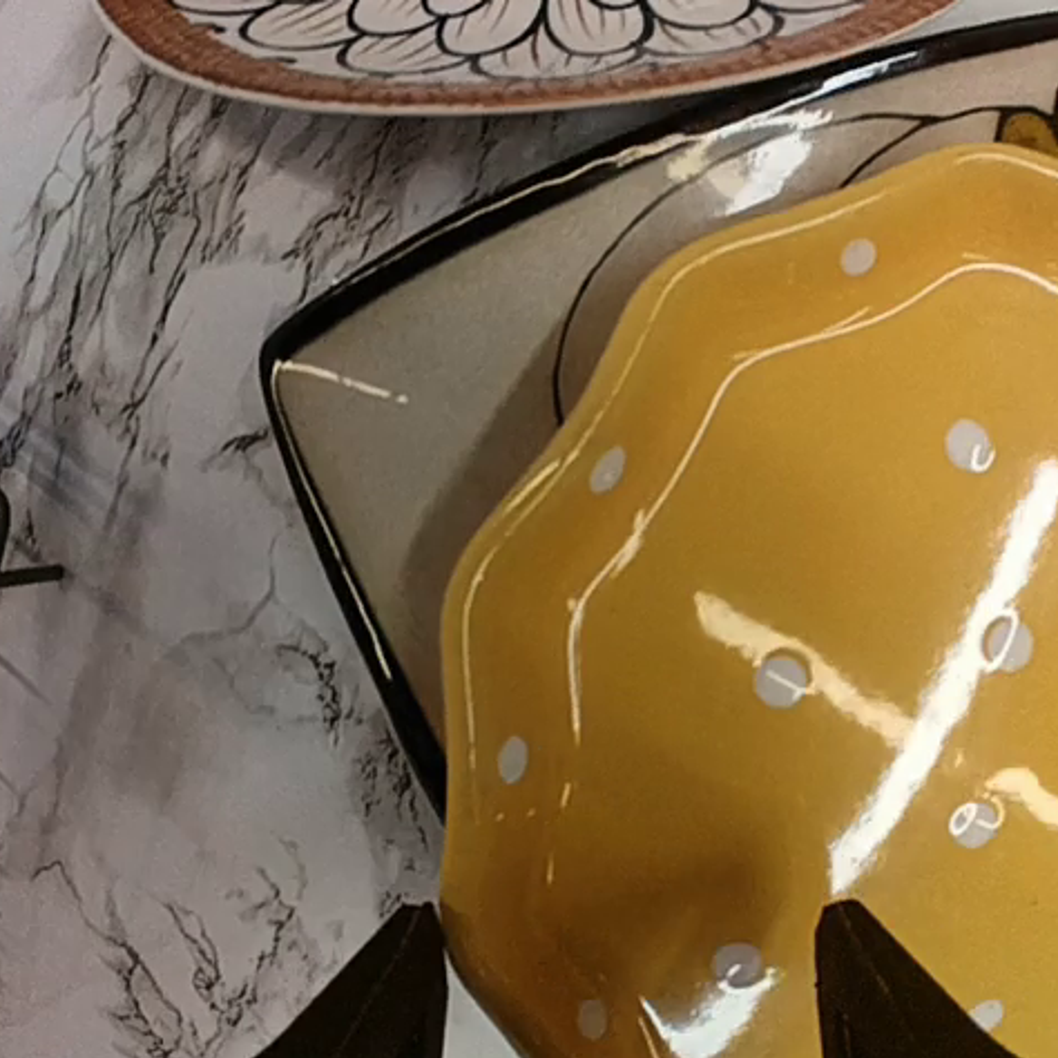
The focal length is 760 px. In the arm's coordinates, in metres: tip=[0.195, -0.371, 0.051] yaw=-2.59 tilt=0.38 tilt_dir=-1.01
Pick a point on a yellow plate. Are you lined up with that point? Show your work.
Yellow plate: at (900, 590)
Where the gripper would land: (631, 896)
Gap right in the image ~ 0.041 m
Gap up in the image ~ 0.046 m
Image right, in the arm's axes = (cos(yaw), sin(yaw)) = (cos(-2.59), sin(-2.59)) = (-0.852, -0.524)
Image up, in the arm's axes = (-sin(yaw), cos(yaw)) = (0.524, -0.852)
Move = gap right * image right + gap up * image up = 0.041 * (-0.852, -0.524) + 0.046 * (0.524, -0.852) = (-0.011, -0.061) m
New position = tip + move = (0.195, -0.371) + (-0.011, -0.061) = (0.184, -0.432) m
Distance to move = sqrt((-0.011)**2 + (-0.061)**2) = 0.062 m
Lined up (within 0.02 m)? 0.062 >= 0.02, so no
